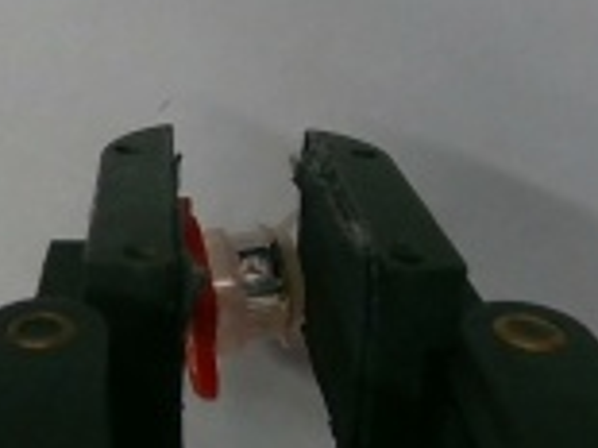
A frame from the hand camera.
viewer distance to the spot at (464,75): 13.0 centimetres.
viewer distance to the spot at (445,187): 12.7 centimetres.
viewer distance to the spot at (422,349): 7.7 centimetres.
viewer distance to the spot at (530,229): 12.5 centimetres.
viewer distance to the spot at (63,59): 14.0 centimetres.
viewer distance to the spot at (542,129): 12.7 centimetres.
